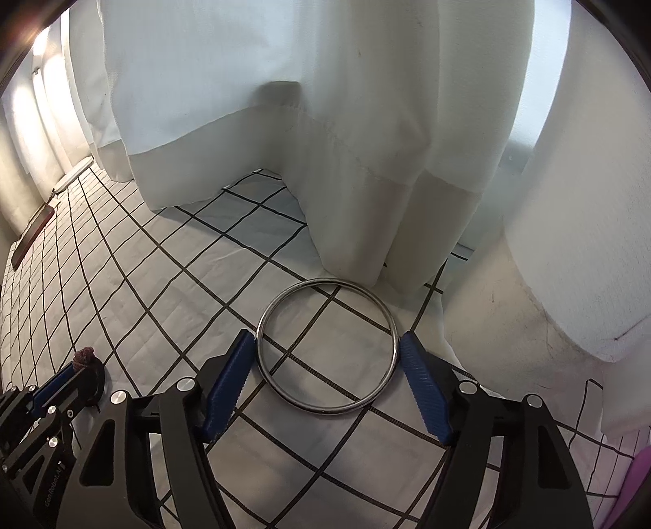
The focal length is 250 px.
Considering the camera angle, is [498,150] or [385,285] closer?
[498,150]

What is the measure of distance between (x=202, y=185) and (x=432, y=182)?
179 millimetres

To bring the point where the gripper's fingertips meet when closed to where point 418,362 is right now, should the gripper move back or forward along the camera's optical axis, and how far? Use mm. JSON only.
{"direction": "back", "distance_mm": 39}

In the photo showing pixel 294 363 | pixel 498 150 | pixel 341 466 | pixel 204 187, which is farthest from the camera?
pixel 204 187

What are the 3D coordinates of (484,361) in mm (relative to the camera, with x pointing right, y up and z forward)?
(72, -38, 93)

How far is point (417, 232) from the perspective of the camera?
0.10m

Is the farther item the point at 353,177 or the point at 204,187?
the point at 204,187

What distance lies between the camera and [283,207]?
17.8 cm

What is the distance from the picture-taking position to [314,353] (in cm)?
11.6

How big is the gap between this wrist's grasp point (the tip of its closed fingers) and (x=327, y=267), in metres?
0.04

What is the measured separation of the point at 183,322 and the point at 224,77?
0.17 meters

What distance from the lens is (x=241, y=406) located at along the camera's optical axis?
99 millimetres

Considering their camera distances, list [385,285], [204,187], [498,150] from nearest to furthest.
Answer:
[498,150] → [385,285] → [204,187]

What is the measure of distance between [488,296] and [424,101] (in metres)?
0.07

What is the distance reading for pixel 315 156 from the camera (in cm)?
14.2

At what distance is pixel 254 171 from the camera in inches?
8.36

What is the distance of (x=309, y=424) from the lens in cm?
9.6

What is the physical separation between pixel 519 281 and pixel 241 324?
12.4 centimetres

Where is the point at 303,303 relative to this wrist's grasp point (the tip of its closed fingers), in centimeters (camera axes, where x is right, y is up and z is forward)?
(-1.3, 2.3, 0.2)

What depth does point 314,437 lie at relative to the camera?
92 millimetres

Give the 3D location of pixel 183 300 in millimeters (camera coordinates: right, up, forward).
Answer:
(-84, -13, 130)

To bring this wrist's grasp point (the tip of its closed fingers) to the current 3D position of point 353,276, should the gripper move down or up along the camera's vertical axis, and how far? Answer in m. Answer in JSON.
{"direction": "up", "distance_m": 0.037}

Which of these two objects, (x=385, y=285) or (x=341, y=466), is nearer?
(x=341, y=466)

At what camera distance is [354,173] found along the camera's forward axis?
10.3 cm

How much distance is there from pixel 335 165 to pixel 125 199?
240 millimetres

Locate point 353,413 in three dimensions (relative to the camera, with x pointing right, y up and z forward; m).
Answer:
(0.012, -0.060, 0.099)

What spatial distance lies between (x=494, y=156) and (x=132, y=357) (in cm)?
19.5
